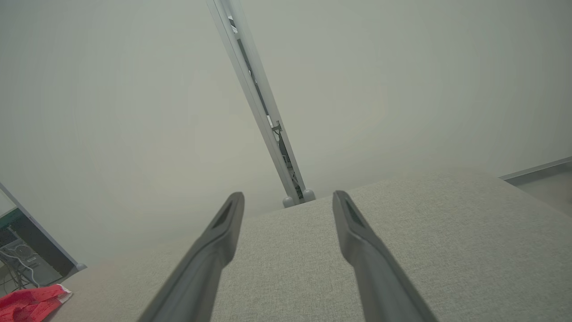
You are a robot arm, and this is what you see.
If I'm looking through this camera, how far away is the spot at pixel <368, 143>?
1: 71 cm 2: 32 cm
1: 71 cm
Depth of the spot at pixel <487, 267> from the viewer?
1: 13 cm 2: 23 cm
2: 23 cm
Distance of the spot at pixel <112, 65> from the lens?
1: 26 cm 2: 61 cm 3: 40 cm
2: 61 cm
distance from camera to the spot at pixel <448, 83>?
1: 62 cm 2: 120 cm 3: 32 cm
1: 62 cm
